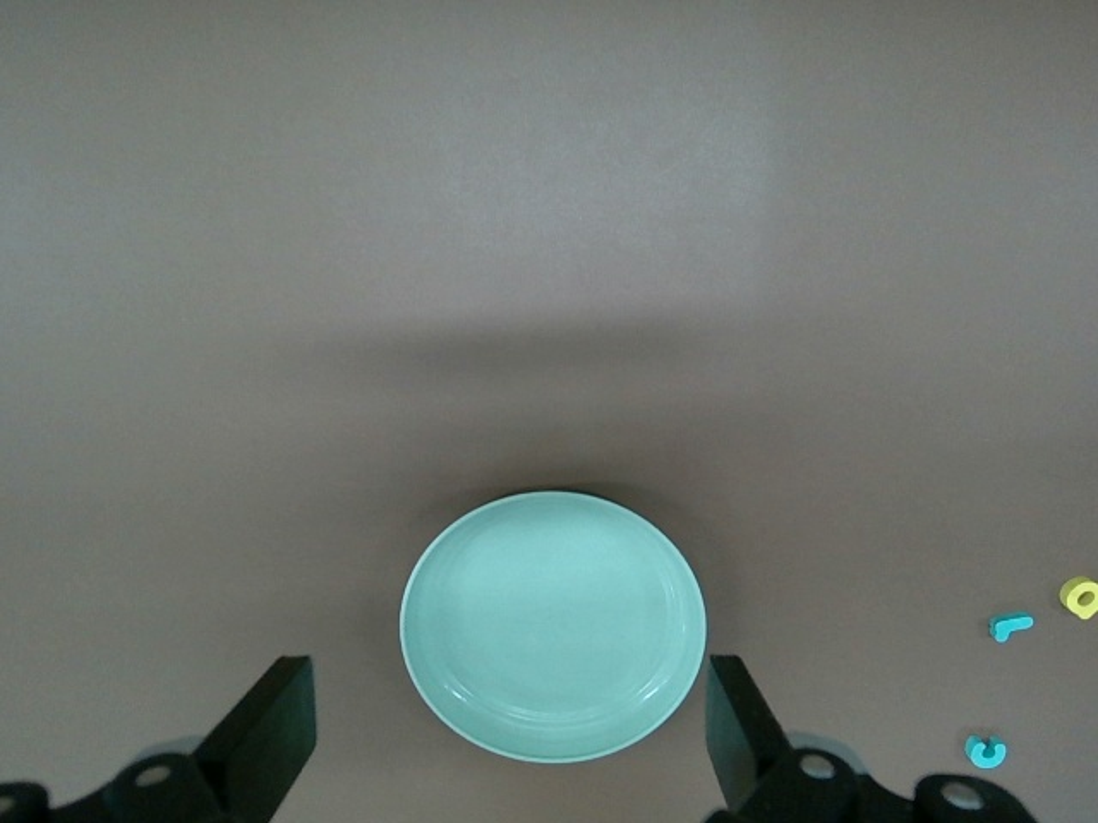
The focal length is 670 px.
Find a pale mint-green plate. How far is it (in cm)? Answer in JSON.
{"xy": [555, 609], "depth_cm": 44.8}
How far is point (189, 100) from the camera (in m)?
0.377
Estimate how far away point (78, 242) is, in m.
0.397
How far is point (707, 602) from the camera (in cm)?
45.2
